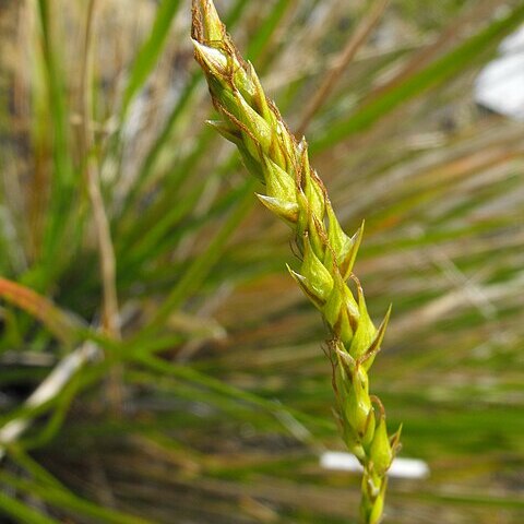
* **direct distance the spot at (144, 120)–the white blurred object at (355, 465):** 128 millimeters
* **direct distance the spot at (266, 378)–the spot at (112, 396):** 50 millimeters
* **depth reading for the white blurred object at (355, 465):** 281 millimeters
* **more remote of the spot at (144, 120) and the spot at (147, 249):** the spot at (144, 120)
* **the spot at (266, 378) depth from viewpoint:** 348 millimeters
